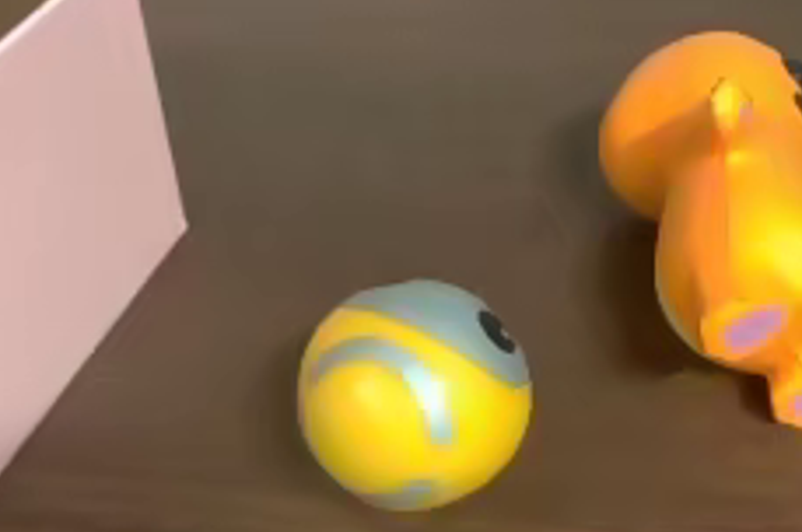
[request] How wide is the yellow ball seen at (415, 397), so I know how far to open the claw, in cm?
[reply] 5.6 cm.
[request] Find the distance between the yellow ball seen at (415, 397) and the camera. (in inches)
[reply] 10.9 in.
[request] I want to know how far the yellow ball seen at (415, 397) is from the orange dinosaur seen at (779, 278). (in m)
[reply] 0.103 m.
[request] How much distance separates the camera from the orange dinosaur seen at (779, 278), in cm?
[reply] 30.6 cm.
